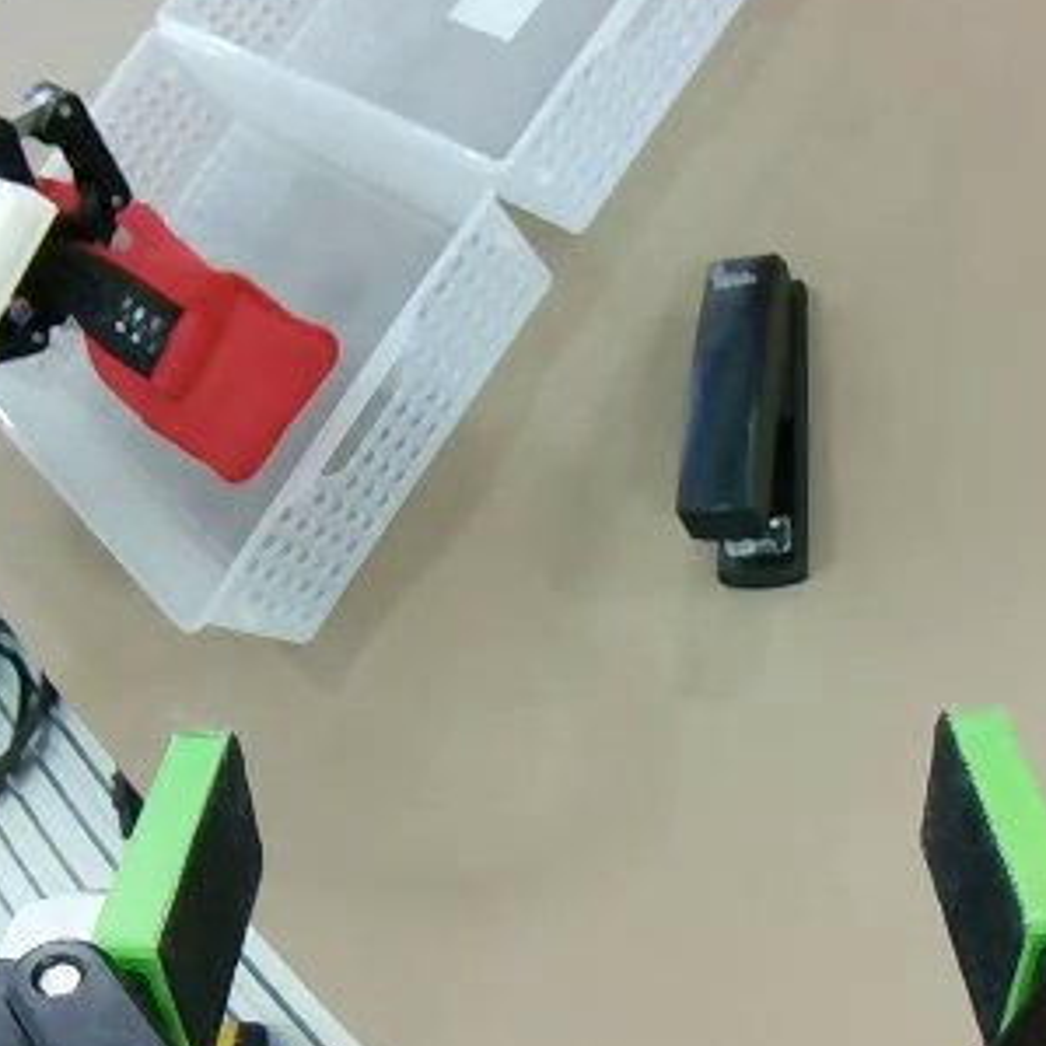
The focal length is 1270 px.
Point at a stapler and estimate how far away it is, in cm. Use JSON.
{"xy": [739, 418], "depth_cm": 42.2}
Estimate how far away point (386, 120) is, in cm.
52.4
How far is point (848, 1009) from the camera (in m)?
0.376
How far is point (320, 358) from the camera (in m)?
0.505
